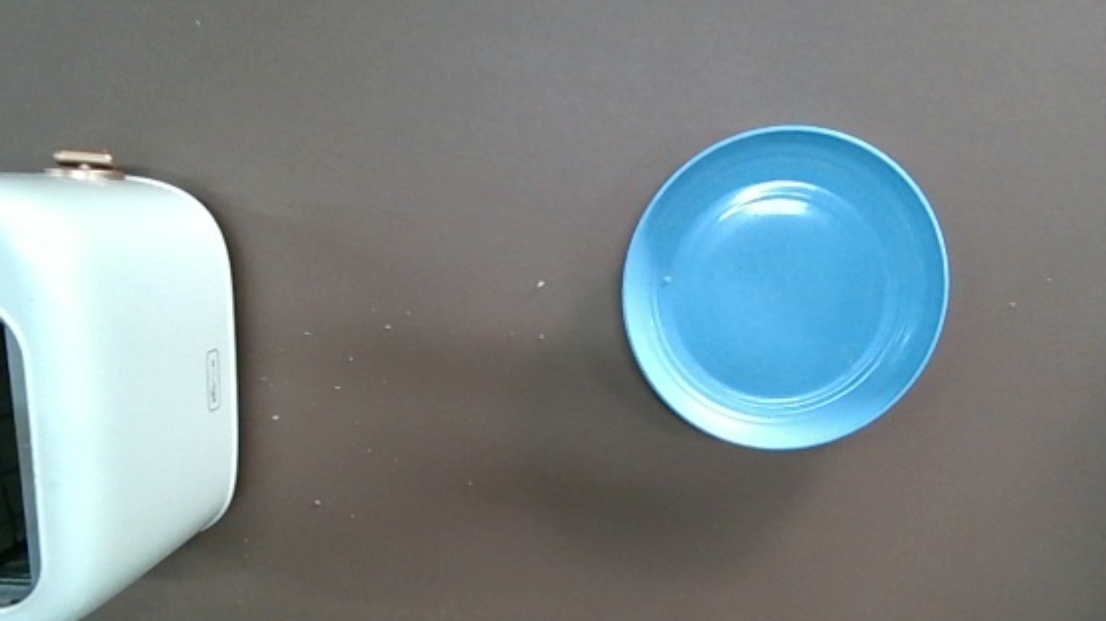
Input: For the blue plate seen at (786, 283) to end up horizontally centred in the image, which way sideways does it need to move?
Output: left
Input: With the blue plate seen at (786, 283) as reference, answer right or left: where is the white toaster seen at (91, 385) in the image?
Output: left
Input: Can you confirm whether the blue plate seen at (786, 283) is narrower than 400 mm? Reply YES or NO.
Output: YES
